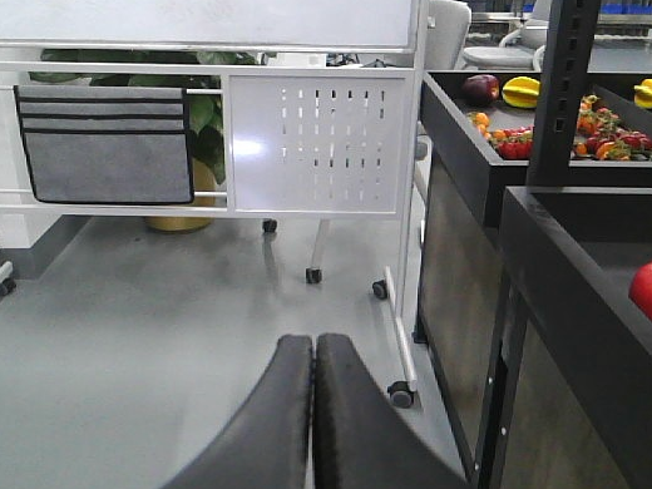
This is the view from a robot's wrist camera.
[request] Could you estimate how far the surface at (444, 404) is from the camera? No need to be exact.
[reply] approximately 155 cm
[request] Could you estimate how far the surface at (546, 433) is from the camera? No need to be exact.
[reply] approximately 91 cm
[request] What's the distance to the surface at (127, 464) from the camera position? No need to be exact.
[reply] approximately 136 cm
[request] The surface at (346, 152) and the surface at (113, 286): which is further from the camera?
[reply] the surface at (113, 286)
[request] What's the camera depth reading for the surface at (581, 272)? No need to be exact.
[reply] approximately 60 cm
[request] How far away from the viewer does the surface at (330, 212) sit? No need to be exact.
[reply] approximately 160 cm
